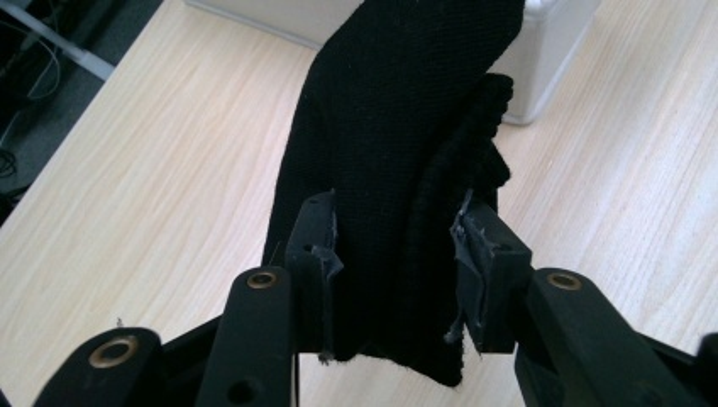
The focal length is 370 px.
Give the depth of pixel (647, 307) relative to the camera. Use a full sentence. Measured from the camera, pixel (647, 307) is 201 mm away.
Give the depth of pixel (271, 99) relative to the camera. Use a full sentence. Measured from the camera, pixel (271, 99) is 330 mm away.
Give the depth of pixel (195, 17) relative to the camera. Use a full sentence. Measured from the camera, pixel (195, 17) is 400 mm away.
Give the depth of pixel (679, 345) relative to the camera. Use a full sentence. Measured from the camera, pixel (679, 345) is 192 mm away.
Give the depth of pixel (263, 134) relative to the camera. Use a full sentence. Measured from the camera, pixel (263, 134) is 321 mm away.
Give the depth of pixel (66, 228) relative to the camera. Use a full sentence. Measured from the camera, pixel (66, 228) is 363 mm away.
